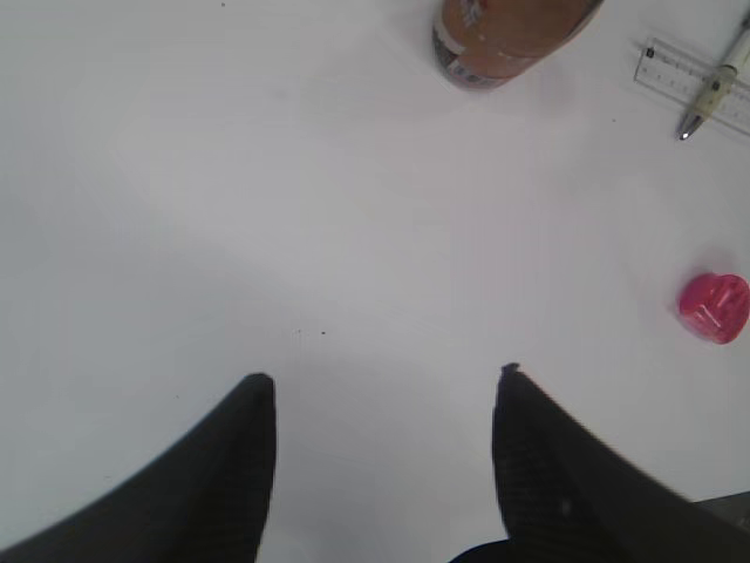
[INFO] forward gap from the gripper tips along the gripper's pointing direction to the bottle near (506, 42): 0.18 meters
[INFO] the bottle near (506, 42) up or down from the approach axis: Up
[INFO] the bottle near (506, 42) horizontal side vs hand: Right
